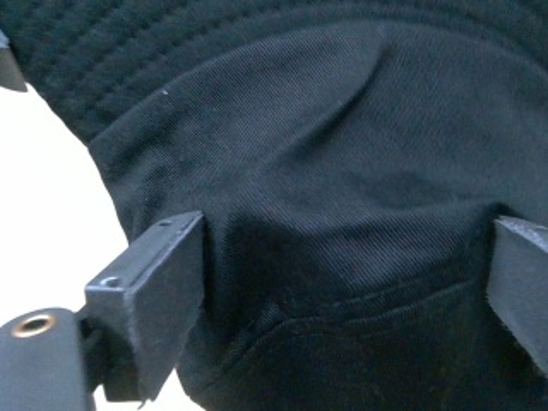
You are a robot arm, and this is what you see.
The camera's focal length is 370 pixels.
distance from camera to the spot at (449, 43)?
approximately 10.3 centimeters
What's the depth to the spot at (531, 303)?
approximately 7.3 centimeters
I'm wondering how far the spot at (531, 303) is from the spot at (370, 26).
approximately 8.2 centimeters
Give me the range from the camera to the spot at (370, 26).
approximately 10.3 centimeters
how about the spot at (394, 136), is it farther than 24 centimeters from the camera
no
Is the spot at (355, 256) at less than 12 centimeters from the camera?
yes
